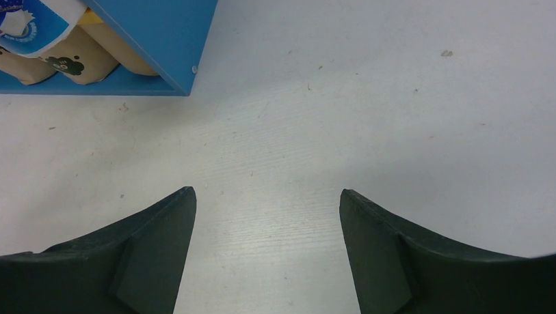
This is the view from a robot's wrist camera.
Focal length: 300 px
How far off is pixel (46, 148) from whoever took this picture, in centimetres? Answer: approx. 41.6 cm
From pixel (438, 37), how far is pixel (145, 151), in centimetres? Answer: approx. 36.2 cm
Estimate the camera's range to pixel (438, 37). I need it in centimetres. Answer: approx. 31.8 cm
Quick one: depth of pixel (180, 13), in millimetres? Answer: approx. 344 mm
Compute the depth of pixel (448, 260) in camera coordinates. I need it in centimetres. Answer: approx. 6.1 cm
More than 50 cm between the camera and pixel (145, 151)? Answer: no
